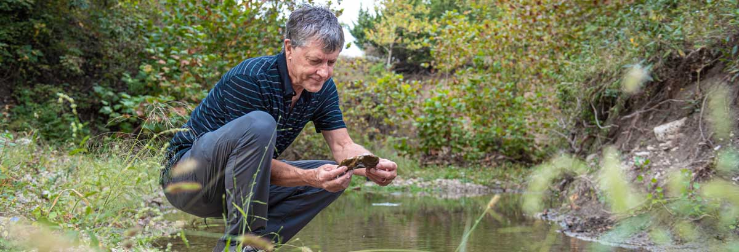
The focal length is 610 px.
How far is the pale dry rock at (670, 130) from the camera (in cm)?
443.4
